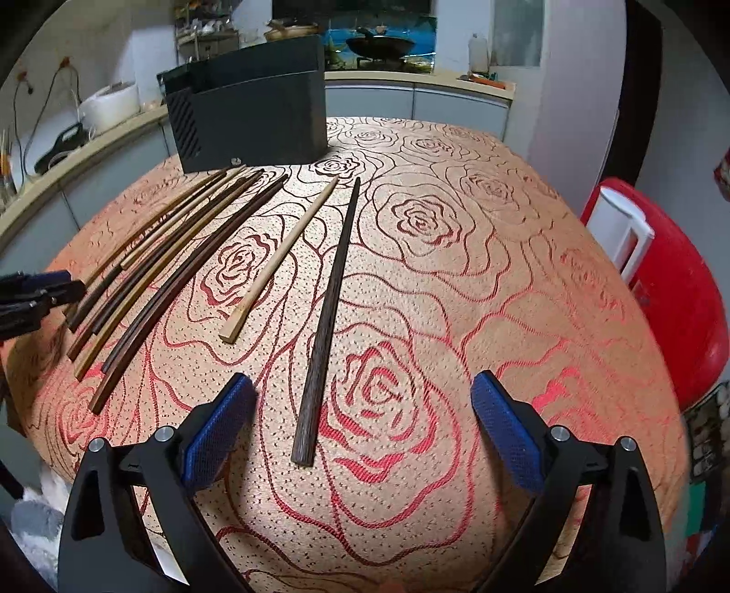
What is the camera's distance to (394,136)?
0.393 meters

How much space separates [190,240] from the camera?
0.649ft

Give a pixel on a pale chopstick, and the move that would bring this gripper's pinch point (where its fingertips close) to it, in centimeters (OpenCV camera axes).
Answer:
(278,260), offset (-5.5, -6.2, 4.4)

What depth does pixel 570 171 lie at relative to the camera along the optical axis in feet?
2.273

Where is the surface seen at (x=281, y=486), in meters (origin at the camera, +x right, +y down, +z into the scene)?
(-0.031, 0.072, 0.087)

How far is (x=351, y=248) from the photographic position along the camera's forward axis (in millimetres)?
187

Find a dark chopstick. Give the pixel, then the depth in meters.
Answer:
[326,319], 0.142 meters

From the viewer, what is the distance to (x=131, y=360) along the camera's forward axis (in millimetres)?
120

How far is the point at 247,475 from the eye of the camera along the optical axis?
0.089 m

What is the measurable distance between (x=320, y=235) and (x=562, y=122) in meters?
0.929

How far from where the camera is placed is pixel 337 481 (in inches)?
3.55

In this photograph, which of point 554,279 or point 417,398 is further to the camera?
point 554,279

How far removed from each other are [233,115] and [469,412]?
366mm

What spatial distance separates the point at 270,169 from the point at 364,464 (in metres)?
0.316

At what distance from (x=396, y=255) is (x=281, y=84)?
234 millimetres

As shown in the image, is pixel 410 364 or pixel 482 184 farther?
pixel 482 184

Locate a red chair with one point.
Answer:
(675, 292)

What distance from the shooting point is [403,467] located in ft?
0.310

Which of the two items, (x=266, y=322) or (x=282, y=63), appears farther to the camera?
(x=282, y=63)

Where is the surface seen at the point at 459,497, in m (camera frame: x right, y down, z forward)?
(0.037, 0.077, 0.084)
